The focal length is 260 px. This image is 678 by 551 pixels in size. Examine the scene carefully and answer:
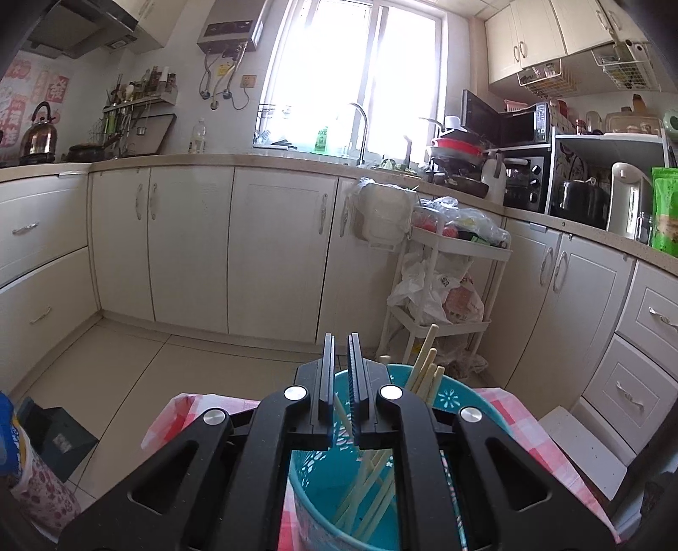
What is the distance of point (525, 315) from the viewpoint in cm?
80.9

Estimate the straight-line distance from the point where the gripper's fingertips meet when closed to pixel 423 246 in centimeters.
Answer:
72.5

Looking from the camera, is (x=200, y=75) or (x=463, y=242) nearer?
(x=463, y=242)

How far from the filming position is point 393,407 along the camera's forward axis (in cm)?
7.2

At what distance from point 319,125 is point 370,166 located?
0.540 m

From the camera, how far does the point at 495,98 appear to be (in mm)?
1214

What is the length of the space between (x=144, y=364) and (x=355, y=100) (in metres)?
1.749

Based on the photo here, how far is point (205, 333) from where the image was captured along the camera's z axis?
40.11 inches

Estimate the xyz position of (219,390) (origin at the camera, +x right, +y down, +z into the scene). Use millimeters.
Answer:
(-420, 409, 802)

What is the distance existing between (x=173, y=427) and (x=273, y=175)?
802 millimetres

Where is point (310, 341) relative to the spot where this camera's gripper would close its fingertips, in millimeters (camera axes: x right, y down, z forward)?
(-112, 244, 944)

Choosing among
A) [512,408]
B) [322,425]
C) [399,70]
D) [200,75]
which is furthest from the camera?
[399,70]

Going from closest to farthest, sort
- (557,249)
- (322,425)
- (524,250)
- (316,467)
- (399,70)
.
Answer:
1. (322,425)
2. (316,467)
3. (557,249)
4. (524,250)
5. (399,70)

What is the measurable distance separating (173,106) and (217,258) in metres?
1.107

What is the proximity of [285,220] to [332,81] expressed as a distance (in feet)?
3.477

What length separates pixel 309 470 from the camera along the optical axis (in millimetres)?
163

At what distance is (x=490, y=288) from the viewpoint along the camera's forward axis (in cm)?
93.6

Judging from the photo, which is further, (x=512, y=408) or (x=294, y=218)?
(x=294, y=218)

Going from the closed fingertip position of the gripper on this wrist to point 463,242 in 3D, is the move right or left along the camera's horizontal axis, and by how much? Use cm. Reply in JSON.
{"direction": "right", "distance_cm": 36.8}

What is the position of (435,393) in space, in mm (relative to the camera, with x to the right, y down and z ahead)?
(67, 79, 155)

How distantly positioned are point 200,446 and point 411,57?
6.548 feet

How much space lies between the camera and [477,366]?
903 mm

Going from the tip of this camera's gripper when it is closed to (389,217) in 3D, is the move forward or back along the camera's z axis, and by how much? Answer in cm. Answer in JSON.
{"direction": "forward", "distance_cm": 65.8}

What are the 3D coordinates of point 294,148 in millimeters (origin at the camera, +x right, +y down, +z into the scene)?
(-240, -713, 1329)

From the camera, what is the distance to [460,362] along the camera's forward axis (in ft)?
3.066

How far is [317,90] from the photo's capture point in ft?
4.172

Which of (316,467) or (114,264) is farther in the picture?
(114,264)
